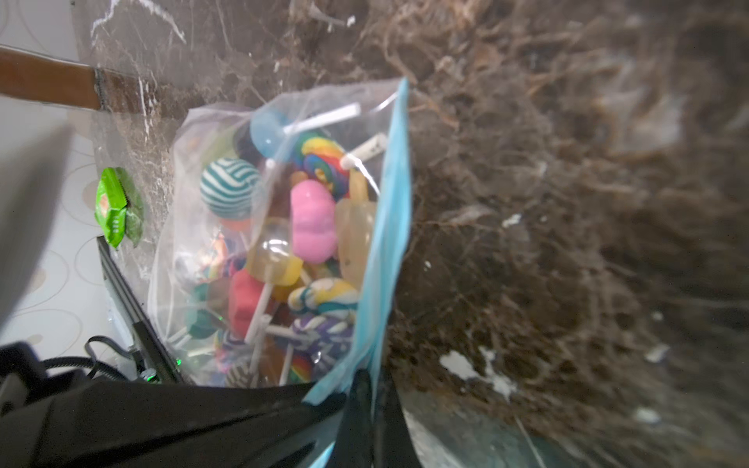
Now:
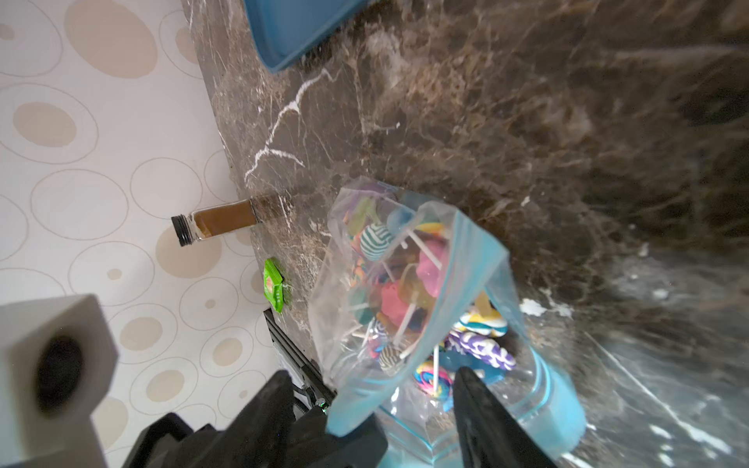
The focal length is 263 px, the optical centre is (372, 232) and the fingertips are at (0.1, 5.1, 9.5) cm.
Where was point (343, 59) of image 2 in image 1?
out of view
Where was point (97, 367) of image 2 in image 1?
out of view
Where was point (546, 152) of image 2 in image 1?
[579, 155]
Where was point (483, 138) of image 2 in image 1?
[485, 95]
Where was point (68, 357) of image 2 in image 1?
out of view
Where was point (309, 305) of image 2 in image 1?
[156, 250]
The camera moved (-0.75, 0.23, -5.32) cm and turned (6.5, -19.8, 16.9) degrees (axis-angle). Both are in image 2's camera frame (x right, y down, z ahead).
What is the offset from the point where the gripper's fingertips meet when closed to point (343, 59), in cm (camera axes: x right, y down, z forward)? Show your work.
In image 1: out of view, so can't triangulate
Estimated depth: about 16.0 cm
Right of the camera: about -1.8 cm
Down from the camera: about -9.8 cm
Offset = (right, down, depth) - fingertips = (-1.8, -9.8, 16.0) - (0.1, 5.1, 9.5) = (-1.9, -14.9, 6.5) cm
Between the fingers? no
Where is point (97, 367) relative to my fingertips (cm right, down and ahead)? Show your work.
In image 1: out of view, so can't triangulate
Estimated depth: about 9.0 cm
Right of the camera: about -9.5 cm
Down from the camera: about 4.3 cm
Offset = (right, down, depth) - fingertips = (-9.5, 4.3, 9.0) - (0.1, 5.1, 9.5) = (-9.6, -0.8, -0.5) cm
Between the fingers? no
